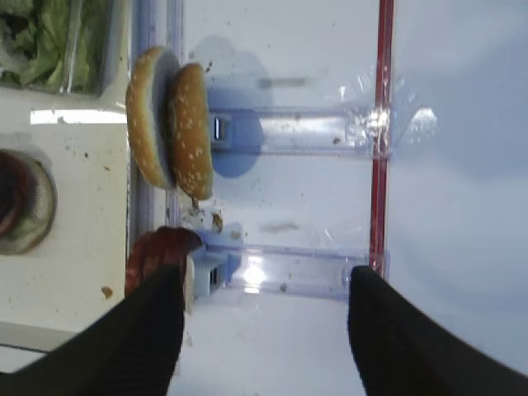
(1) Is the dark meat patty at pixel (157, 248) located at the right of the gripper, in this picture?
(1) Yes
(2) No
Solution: 2
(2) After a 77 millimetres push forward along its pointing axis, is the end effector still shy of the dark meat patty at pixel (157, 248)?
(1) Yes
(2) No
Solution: 1
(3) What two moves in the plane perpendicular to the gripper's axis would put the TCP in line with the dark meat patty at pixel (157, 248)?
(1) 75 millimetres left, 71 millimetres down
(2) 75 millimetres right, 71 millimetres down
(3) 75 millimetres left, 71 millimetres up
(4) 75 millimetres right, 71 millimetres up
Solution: 1
